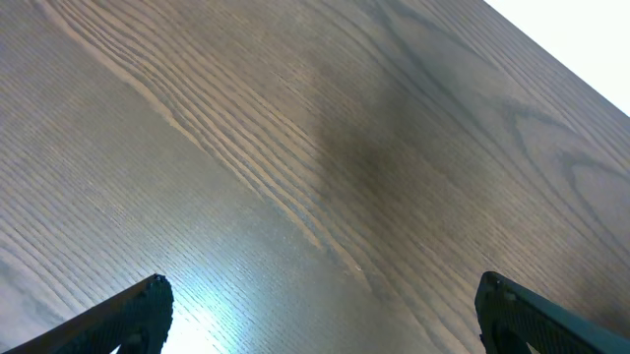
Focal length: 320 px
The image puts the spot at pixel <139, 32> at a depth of 33 centimetres.
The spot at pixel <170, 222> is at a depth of 30 centimetres.
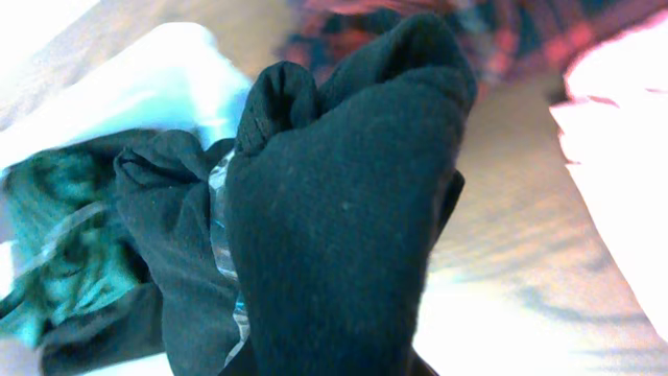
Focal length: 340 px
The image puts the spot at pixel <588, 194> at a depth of 25 centimetres.
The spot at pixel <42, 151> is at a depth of 34 centimetres.
